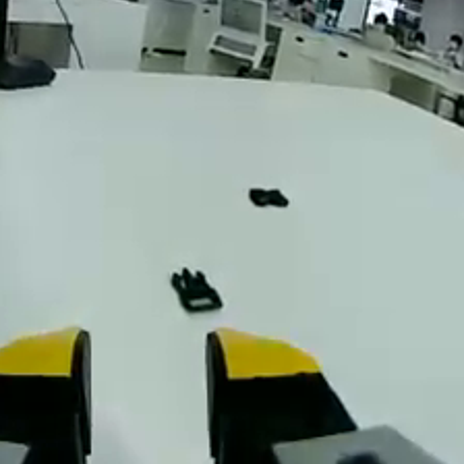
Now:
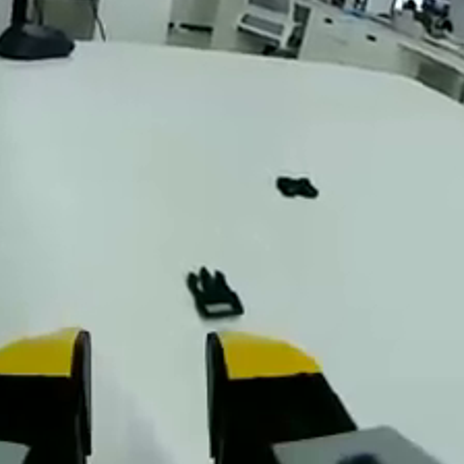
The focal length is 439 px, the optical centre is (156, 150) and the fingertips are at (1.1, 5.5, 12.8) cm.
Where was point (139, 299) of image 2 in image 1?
[130, 303]
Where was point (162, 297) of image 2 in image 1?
[150, 299]
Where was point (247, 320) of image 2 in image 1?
[228, 314]
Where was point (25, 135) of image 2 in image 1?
[18, 158]
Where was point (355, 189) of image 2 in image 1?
[330, 198]
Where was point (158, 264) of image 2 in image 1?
[145, 269]
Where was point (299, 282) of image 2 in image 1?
[275, 281]
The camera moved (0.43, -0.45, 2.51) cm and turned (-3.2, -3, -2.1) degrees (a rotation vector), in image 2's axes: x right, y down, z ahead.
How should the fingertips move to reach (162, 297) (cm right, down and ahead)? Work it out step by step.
Match in image 1: (150, 299)
Lens distortion: small
Corrected for the turn = (150, 299) rotated by (3.2, 3, 2.1) degrees = (168, 272)
Parallax in y = 272 - 297 = -25 px
Pixels from centre = 272 - 150 = 122 px
Depth = (focal length * move down - pixels from centre * move ahead) / parallax = (439 * (-0.45) - 122 * 2.51) / (-25) = (-197.55 - 306.22) / (-25) = -503.77 / (-25) = 20.2 cm
Right of the camera: about 0.3 cm
Down from the camera: about 7.0 cm
Offset = (right, down, depth) - fingertips = (0.3, 7.0, 20.2) - (1.1, 5.5, 12.8) = (-0.8, 1.5, 7.4) cm
If I closed now, would that point be between the fingertips? no
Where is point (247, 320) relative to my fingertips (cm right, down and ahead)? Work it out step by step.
Match in image 1: (228, 314)
Lens distortion: noticeable, but triangulation still works here
Corrected for the turn = (228, 314) rotated by (3.2, 3, 2.1) degrees = (245, 291)
Parallax in y = 291 - 320 = -29 px
Pixels from centre = 291 - 150 = 141 px
Depth = (focal length * move down - pixels from centre * move ahead) / parallax = (439 * (-0.45) - 141 * 2.51) / (-29) = (-197.55 - 353.91) / (-29) = -551.46 / (-29) = 19.0 cm
Right of the camera: about 4.2 cm
Down from the camera: about 7.9 cm
Offset = (right, down, depth) - fingertips = (4.2, 7.9, 19.0) - (1.1, 5.5, 12.8) = (3.1, 2.4, 6.2) cm
If I closed now, would that point be between the fingertips? no
